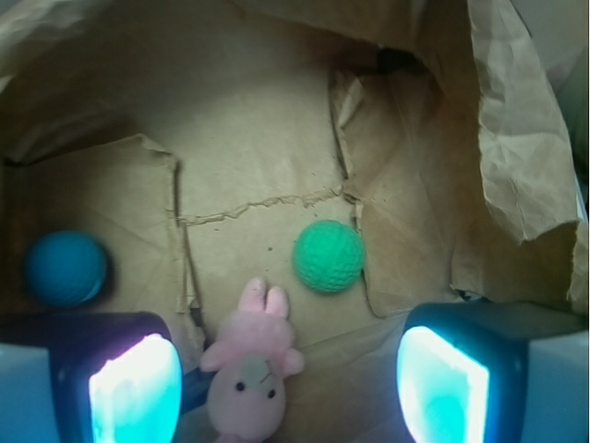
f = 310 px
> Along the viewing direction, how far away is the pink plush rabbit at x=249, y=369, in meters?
0.134 m
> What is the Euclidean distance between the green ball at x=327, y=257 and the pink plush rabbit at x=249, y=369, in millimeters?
65 mm
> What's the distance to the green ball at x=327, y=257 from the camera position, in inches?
6.2 in
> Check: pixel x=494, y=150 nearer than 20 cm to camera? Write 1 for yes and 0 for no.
1
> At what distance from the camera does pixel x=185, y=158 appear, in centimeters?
18.5 cm
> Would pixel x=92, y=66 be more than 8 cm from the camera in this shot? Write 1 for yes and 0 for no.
1
